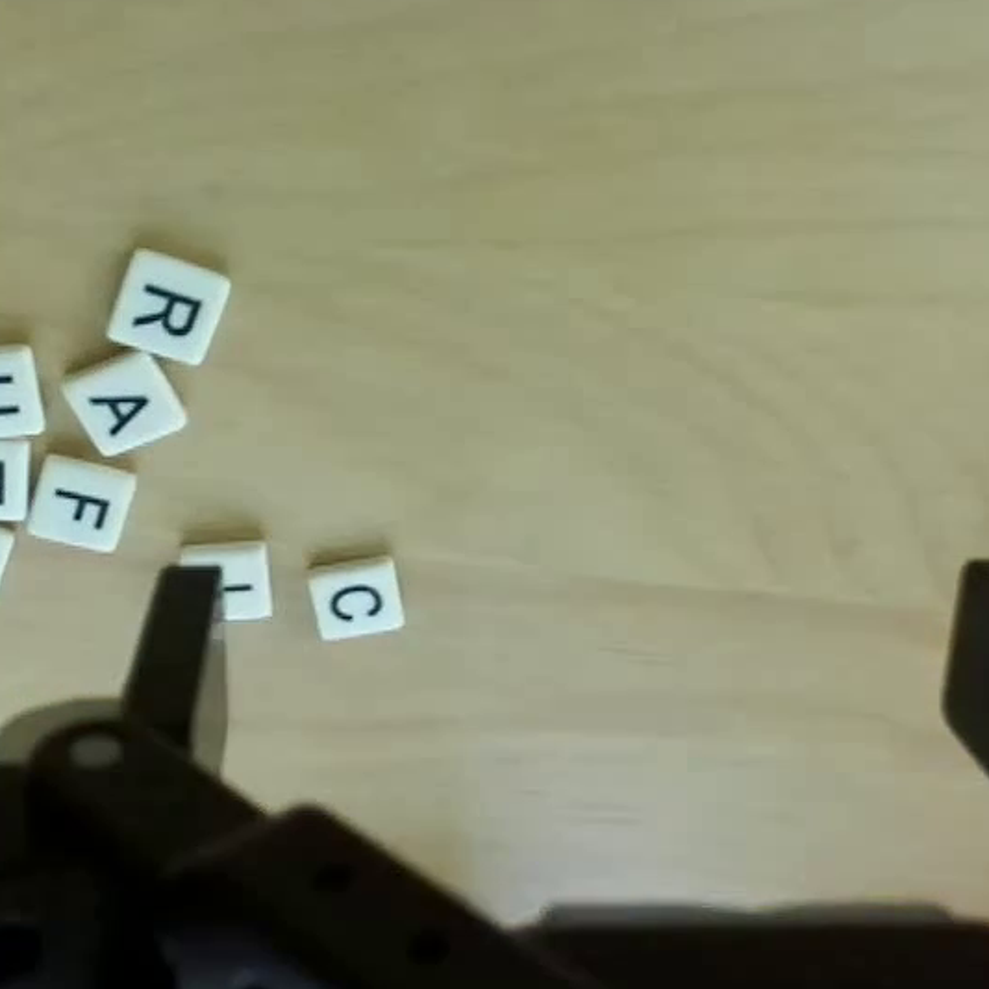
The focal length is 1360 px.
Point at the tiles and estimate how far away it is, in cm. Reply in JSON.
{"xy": [80, 502], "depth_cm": 28.0}
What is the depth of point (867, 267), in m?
0.265
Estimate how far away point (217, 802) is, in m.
0.107
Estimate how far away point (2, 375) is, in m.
0.261
